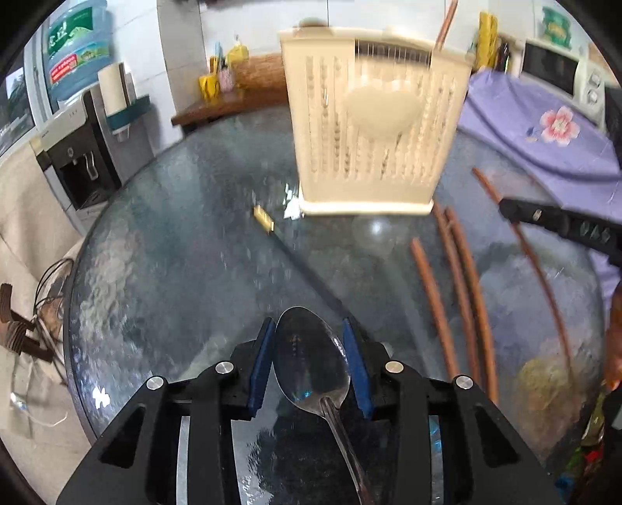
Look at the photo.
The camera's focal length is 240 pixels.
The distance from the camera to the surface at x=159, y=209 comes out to 24.4 centimeters.
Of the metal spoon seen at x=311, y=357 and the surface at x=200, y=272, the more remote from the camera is the surface at x=200, y=272.
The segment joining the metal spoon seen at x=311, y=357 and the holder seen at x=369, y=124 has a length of 15.6 centimeters.
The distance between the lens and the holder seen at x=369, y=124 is 14.7 centimeters.
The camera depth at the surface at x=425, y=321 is 14.3 centimeters.
